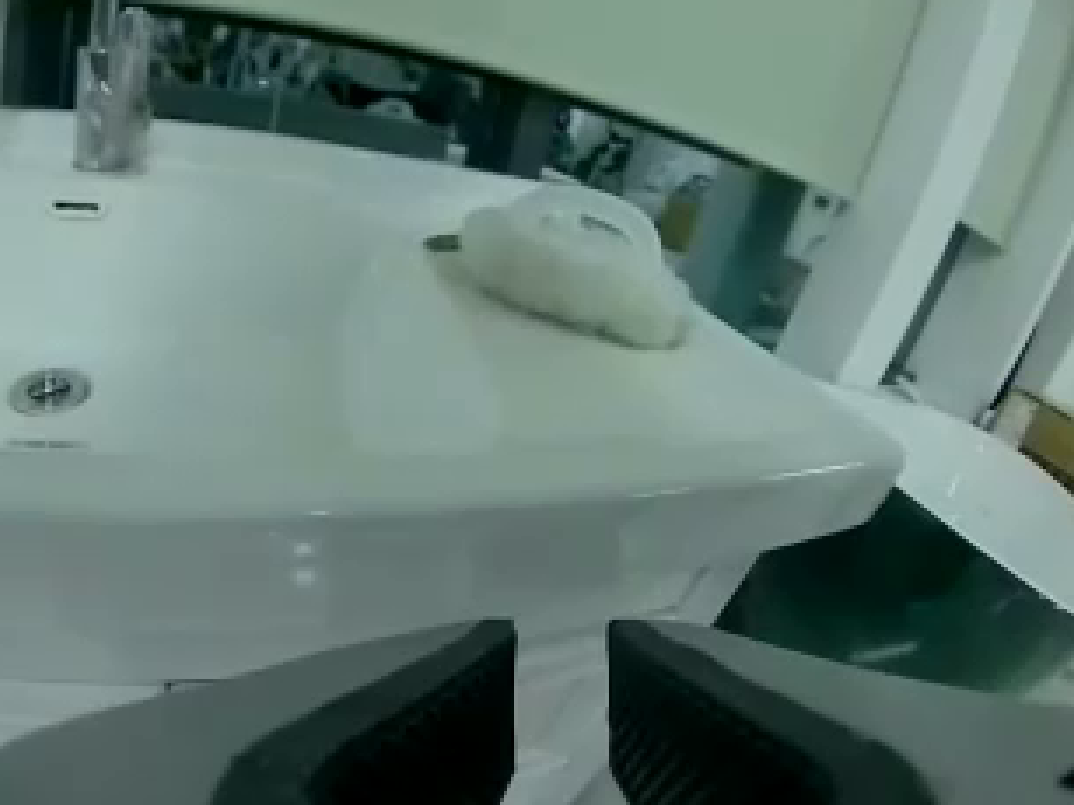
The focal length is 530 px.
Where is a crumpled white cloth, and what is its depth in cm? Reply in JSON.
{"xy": [571, 264], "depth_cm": 34.8}
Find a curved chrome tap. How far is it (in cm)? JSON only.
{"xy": [99, 103], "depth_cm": 32.5}
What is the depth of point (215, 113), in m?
0.976
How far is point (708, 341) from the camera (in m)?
0.387
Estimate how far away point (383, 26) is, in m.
0.590
